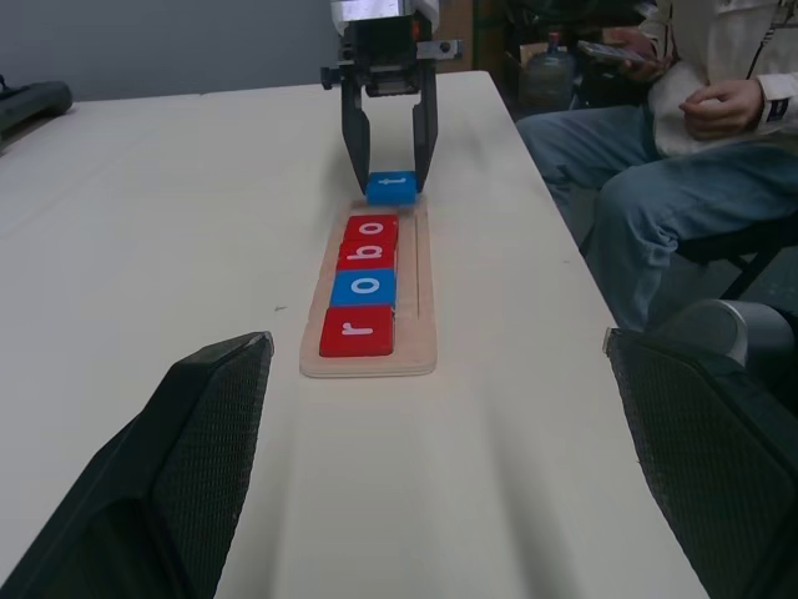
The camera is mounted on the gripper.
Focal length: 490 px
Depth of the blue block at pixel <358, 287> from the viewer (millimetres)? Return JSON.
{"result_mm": 259}

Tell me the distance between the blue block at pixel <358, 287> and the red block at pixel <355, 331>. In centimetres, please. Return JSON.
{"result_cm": 3.5}

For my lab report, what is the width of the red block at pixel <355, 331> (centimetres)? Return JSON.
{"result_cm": 3.3}

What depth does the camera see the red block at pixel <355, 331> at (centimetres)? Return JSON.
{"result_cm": 23.1}

